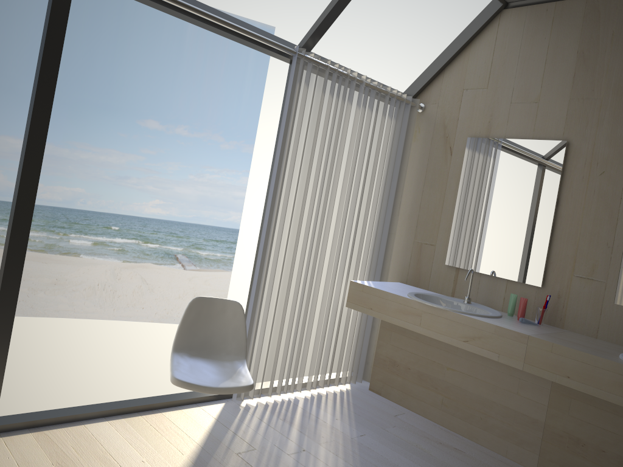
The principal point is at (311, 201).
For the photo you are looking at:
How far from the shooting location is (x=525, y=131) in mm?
3358

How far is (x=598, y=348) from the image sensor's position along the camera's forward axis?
264 centimetres

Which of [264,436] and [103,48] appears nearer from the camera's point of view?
[264,436]

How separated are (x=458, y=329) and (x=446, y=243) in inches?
33.2

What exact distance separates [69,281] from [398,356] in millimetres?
10511

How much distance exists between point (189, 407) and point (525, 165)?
2.43m

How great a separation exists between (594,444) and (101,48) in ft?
39.9

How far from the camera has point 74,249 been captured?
1219 cm

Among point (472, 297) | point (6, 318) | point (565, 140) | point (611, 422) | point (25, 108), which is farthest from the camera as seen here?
point (25, 108)

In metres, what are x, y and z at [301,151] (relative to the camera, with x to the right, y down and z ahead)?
(-0.06, -0.30, 3.20)

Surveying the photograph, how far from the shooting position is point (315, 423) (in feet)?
10.0

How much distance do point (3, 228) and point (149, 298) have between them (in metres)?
3.55

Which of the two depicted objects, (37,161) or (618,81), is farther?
(618,81)

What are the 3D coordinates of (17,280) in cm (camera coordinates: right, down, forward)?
(-128, 35, 234)

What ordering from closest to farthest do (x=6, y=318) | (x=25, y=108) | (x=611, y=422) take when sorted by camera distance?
(x=6, y=318) → (x=611, y=422) → (x=25, y=108)

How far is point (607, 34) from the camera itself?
308 cm

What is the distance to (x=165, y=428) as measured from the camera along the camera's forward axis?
2.67 meters

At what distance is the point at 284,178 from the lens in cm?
318

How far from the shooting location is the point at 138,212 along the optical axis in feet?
42.0

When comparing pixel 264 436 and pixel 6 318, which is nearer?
pixel 6 318

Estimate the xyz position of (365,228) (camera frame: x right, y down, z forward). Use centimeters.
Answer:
(37, 18, 365)

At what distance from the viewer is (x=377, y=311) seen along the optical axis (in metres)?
3.34

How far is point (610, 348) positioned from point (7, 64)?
12.0m
